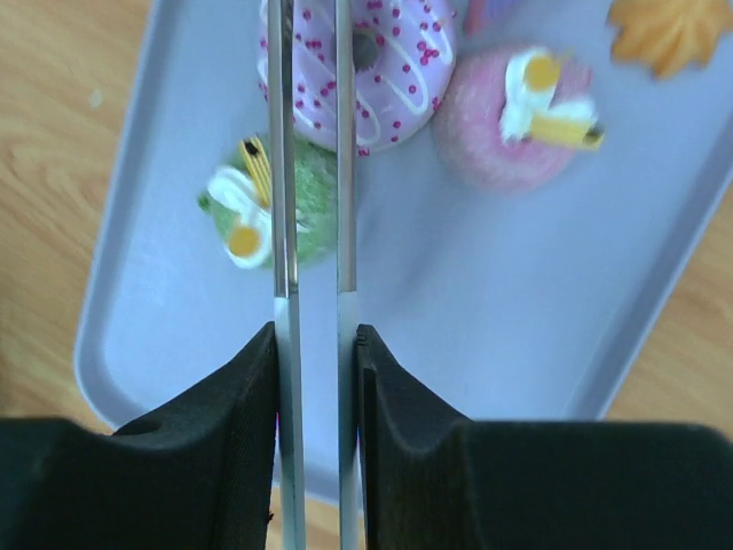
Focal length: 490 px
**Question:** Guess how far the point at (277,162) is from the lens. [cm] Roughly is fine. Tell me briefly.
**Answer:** Along the camera's viewing axis, the point at (277,162) is 13 centimetres out.

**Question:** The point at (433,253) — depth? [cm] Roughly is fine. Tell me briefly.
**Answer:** Looking through the camera, the point at (433,253) is about 21 centimetres away.

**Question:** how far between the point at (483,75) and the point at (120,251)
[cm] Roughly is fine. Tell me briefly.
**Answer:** The distance of the point at (483,75) from the point at (120,251) is about 16 centimetres.

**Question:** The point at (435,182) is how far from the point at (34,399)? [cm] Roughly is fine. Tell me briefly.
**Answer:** Going straight from the point at (34,399) to the point at (435,182) covers 21 centimetres.

